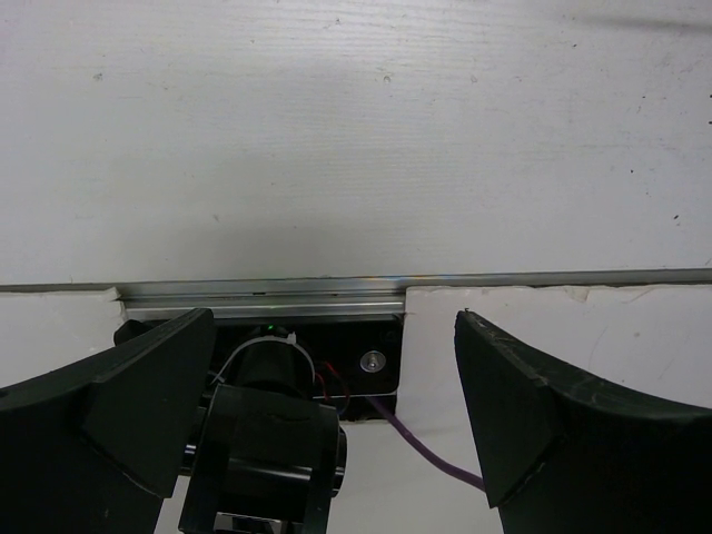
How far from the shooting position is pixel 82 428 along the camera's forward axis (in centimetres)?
7.9

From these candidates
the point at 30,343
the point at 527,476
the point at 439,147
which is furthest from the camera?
the point at 30,343

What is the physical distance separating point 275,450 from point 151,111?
0.681 feet

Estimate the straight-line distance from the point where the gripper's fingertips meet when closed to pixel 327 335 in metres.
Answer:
0.185

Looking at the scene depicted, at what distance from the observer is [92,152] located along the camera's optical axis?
27.0cm

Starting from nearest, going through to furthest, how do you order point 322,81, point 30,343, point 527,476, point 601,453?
point 601,453 < point 527,476 < point 322,81 < point 30,343

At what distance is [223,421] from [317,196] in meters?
0.152

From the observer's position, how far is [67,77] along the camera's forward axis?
25.2 centimetres

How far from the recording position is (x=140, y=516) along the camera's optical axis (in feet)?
0.328

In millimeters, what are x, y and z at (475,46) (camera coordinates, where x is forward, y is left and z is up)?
(260, -77, 135)

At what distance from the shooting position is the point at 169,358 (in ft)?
0.378

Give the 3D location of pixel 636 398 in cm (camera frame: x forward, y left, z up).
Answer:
(7.3, -4.9, -2.2)

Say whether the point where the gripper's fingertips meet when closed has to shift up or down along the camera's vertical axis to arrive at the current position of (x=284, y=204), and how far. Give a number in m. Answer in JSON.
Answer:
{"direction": "up", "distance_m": 0.061}

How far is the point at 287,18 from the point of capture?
24.7cm

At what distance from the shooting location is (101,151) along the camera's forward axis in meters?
0.270

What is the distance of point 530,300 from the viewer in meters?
0.332

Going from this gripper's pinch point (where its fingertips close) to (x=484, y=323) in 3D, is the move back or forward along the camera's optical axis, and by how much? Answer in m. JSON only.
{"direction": "back", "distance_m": 0.024}

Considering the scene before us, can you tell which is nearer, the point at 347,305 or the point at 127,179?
the point at 127,179

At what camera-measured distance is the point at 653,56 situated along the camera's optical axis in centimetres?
26.9

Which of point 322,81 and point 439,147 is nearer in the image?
point 322,81

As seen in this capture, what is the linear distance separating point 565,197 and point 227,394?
0.256 m

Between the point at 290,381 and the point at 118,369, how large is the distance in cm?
19.4

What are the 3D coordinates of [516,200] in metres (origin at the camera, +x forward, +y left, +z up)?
(0.302, -0.117, 0.049)

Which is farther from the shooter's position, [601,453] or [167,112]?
[167,112]

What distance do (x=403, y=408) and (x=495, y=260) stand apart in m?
0.147

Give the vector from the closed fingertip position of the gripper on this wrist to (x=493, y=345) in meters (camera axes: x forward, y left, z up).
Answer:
(-0.042, -0.041, -0.002)

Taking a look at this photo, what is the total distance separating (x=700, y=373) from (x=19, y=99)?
1.791 feet
